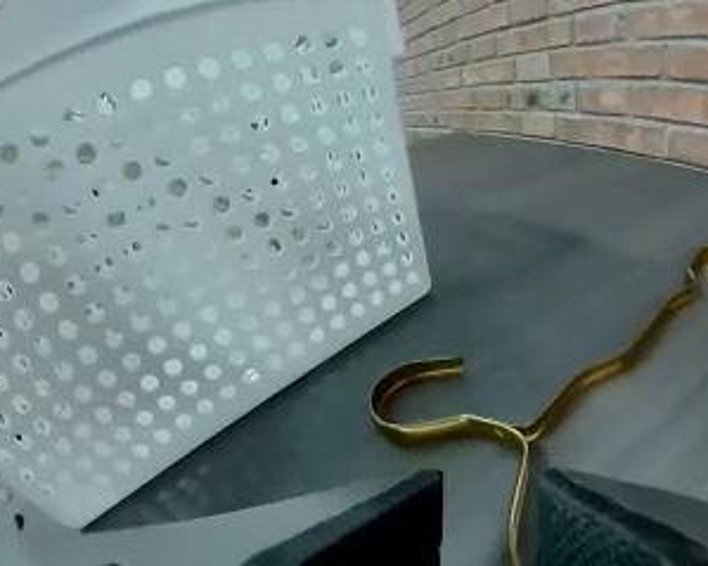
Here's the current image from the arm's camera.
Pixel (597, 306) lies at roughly 0.20 m from the camera.
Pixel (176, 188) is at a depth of 0.18 m.
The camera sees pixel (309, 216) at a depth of 0.21 m.
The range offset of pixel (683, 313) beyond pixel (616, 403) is 0.02 m.
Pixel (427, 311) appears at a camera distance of 0.27 m.
